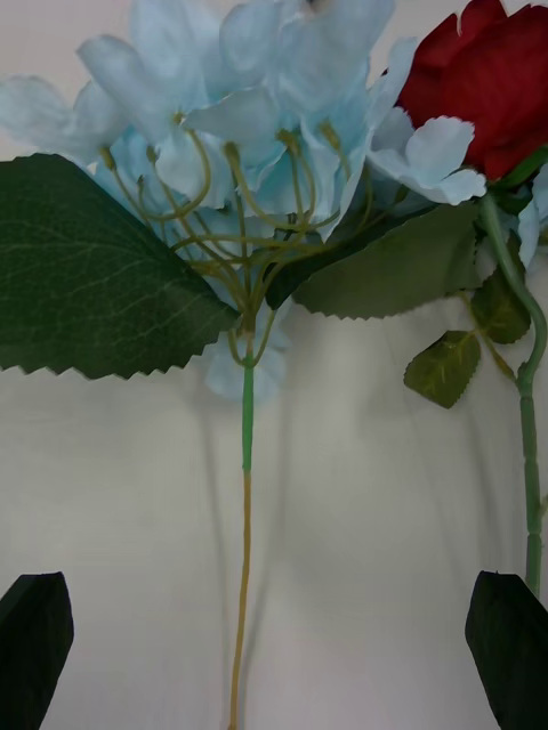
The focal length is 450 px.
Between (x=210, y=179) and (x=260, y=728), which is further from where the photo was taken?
(x=260, y=728)

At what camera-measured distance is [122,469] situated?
208 mm

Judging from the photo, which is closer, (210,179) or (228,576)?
(210,179)

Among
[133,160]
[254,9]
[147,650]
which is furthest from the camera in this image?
[147,650]

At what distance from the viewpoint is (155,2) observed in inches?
4.72

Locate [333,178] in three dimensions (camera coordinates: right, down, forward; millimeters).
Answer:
(18, -55, 130)

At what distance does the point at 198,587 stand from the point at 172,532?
2.8 cm

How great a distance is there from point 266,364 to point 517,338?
122 mm

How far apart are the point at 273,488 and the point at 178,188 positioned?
0.139 m

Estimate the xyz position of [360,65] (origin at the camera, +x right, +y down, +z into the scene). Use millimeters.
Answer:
(24, -81, 119)

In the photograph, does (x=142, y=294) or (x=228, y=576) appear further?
(x=228, y=576)

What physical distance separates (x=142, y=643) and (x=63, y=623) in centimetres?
12.8

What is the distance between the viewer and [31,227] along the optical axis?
5.21 inches

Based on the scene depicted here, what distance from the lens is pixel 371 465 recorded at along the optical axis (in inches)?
8.50

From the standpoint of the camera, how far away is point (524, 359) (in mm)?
225

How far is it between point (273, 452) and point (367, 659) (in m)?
0.108

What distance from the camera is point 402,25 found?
23.3cm

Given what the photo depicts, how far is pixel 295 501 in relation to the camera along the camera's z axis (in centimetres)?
21.2

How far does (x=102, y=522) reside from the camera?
206 millimetres

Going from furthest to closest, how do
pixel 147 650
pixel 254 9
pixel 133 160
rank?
pixel 147 650 > pixel 133 160 > pixel 254 9

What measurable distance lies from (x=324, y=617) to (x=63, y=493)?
13.5 cm

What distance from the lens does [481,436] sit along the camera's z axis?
0.221m

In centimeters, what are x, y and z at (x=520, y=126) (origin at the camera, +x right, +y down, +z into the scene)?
(9.2, -8.9, 16.4)
